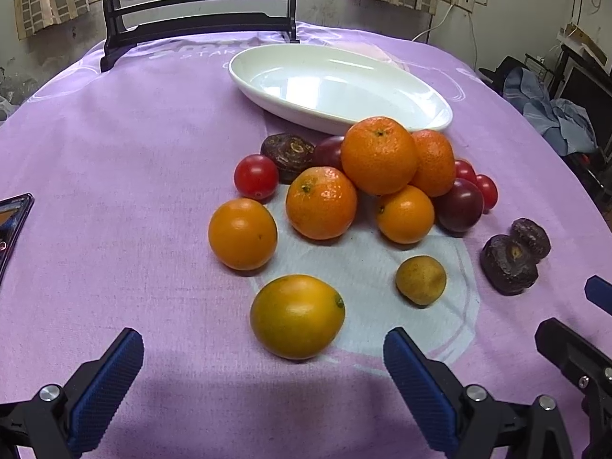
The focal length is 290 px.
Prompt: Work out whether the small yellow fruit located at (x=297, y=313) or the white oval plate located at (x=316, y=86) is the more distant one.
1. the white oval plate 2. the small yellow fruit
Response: 1. the white oval plate

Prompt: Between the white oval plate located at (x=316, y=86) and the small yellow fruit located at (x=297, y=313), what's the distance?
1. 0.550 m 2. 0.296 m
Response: 2. 0.296 m

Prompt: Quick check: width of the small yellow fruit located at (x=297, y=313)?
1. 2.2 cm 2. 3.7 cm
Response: 2. 3.7 cm

